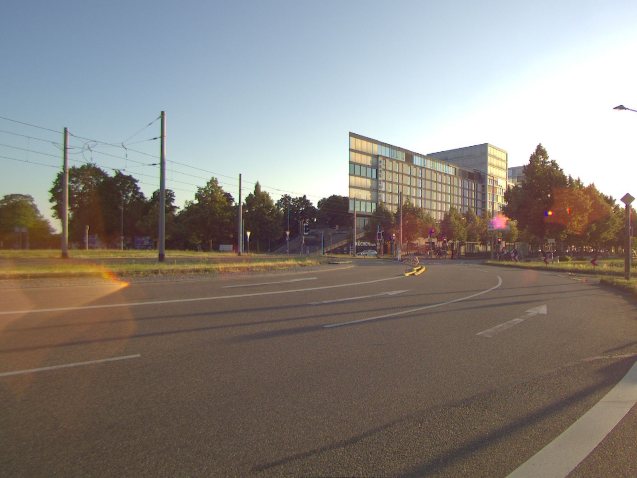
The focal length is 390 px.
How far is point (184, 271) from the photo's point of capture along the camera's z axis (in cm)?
1590

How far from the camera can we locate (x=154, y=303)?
29.7 feet

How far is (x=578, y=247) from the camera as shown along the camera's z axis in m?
64.4

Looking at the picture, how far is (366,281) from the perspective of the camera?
1470cm

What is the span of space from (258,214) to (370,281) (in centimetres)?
5747

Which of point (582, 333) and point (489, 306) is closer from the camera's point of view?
point (582, 333)

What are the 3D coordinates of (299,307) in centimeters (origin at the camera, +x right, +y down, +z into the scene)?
(-40, 148, 880)

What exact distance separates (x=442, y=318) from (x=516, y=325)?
1394mm

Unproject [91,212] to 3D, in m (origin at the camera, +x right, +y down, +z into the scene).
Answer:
(-44.34, -4.87, 80.09)

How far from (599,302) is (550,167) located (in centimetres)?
4451

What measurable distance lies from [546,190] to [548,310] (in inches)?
1790

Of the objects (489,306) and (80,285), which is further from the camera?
(80,285)

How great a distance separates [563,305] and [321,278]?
27.1 ft

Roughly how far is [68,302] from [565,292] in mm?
14494

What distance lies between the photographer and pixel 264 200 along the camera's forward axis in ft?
230

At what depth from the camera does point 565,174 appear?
48.9m

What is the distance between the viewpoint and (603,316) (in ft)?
28.3

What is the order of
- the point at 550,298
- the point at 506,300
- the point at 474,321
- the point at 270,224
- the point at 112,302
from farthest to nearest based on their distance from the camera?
the point at 270,224, the point at 550,298, the point at 506,300, the point at 112,302, the point at 474,321

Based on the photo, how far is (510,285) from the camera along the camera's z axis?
14975 mm

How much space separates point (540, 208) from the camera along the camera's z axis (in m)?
47.5

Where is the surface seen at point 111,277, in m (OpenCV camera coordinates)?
(-6.88, 1.22, 13.53)

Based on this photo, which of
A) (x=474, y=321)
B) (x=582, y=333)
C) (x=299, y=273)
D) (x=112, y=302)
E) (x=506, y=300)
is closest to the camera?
(x=582, y=333)

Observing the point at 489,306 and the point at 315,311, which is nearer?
the point at 315,311
